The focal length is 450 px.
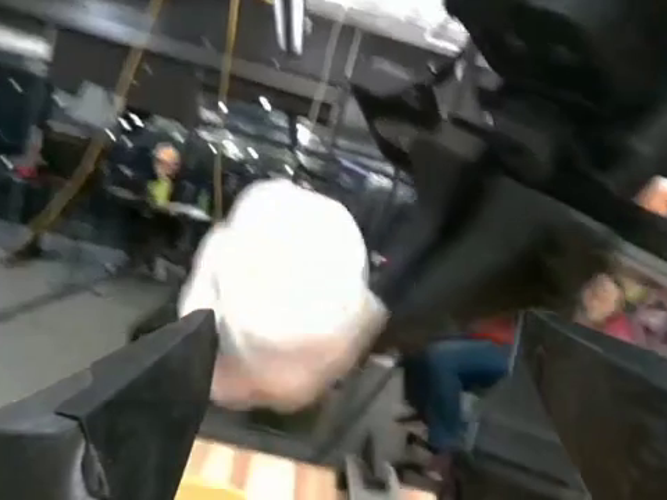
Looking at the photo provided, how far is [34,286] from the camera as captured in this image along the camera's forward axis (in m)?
3.13

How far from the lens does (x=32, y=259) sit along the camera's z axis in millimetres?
3639

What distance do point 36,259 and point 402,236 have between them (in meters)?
4.30

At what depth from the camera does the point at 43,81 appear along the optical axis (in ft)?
12.21

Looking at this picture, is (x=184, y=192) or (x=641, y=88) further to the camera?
(x=184, y=192)

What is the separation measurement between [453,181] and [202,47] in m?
4.36

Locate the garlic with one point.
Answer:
[284,300]

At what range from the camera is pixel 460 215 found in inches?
5.95

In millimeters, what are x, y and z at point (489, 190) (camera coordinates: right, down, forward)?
(49, -19, 142)

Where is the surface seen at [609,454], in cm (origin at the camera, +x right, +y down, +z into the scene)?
(4.9, 3.6, 7.9)

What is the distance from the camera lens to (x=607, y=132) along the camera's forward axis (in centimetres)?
13.7

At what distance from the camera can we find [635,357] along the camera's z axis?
78 mm

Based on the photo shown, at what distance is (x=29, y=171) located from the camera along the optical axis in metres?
3.75

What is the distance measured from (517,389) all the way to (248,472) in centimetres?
26.2

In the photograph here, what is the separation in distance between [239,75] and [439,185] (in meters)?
4.23

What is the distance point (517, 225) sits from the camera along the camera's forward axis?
0.436ft

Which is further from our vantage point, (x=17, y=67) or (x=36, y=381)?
(x=17, y=67)

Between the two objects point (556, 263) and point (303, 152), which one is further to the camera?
point (303, 152)
